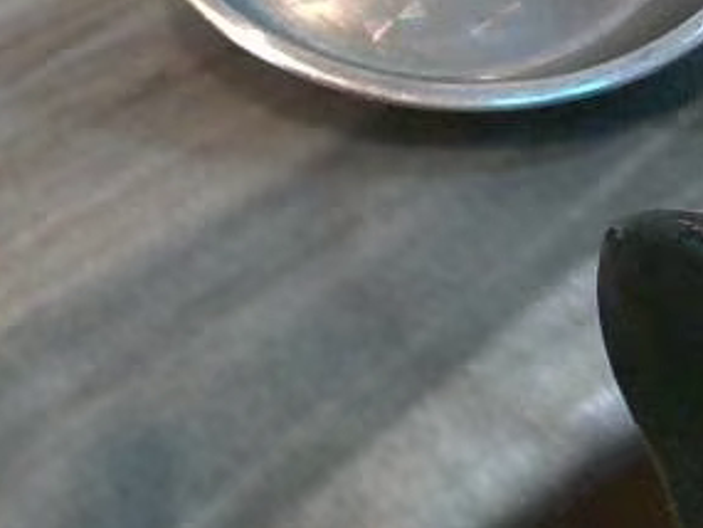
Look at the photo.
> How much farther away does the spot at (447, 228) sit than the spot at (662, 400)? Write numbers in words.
nine centimetres
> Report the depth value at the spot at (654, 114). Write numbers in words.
twenty-one centimetres
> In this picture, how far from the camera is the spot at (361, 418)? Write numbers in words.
sixteen centimetres
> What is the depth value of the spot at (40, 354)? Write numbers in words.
seventeen centimetres
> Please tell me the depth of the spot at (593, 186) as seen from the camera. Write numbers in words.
twenty centimetres
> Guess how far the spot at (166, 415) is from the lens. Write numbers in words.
sixteen centimetres
